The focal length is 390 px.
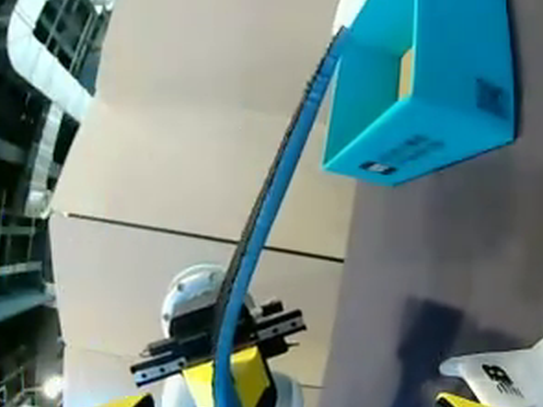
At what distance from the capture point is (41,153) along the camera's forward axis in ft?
21.295

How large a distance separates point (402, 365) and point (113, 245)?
55.67 inches

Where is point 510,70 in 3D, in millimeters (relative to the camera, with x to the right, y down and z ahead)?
(281, -171, 385)

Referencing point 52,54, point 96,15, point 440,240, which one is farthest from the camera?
point 96,15

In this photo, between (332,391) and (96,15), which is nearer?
(332,391)

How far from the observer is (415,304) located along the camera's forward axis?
1.772 feet

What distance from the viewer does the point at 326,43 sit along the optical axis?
5.925 feet

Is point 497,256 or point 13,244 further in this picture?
point 13,244

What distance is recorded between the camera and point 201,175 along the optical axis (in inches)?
66.89

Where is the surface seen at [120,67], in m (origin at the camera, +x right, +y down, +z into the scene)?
(-0.756, -0.702, 1.766)

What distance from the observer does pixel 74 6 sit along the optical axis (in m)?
5.926

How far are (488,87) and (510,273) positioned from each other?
20.8 centimetres

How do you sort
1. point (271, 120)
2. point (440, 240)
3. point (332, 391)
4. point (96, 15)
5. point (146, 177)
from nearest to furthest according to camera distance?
1. point (440, 240)
2. point (332, 391)
3. point (146, 177)
4. point (271, 120)
5. point (96, 15)

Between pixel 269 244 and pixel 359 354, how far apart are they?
98.3 cm

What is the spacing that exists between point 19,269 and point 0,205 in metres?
1.487

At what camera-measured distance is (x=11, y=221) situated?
246.60 inches

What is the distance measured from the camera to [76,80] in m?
6.723

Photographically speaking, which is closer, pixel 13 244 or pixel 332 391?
pixel 332 391

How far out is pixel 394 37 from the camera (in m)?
0.687

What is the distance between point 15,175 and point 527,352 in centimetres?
789.6

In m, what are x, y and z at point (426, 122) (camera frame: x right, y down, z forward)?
(0.171, -0.095, 0.406)

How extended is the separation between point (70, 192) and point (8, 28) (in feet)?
16.989

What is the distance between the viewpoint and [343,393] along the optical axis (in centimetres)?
74.7
